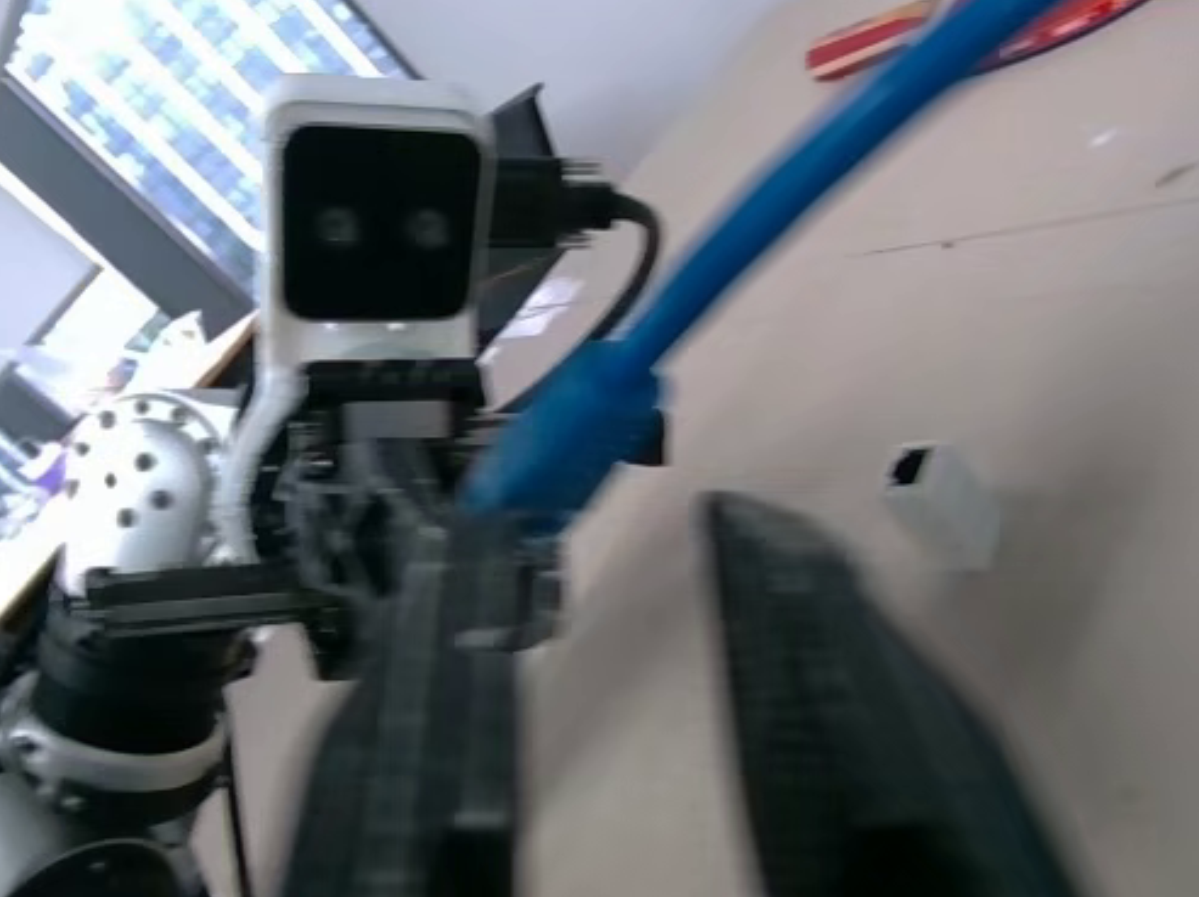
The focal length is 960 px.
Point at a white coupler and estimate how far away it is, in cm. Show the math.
Position in the image: (939, 506)
Edge pixels: (898, 453), (992, 559)
Span in pixels = √((992 − 898)² + (559 − 453)²) = 142 px
True span ≈ 3.6 cm
Depth = focal length × true span / span in pixels = 960 × 3.6 / 142 = 24.3 cm
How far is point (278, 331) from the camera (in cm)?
21.5
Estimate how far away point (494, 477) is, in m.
0.120
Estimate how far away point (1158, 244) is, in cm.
29.1
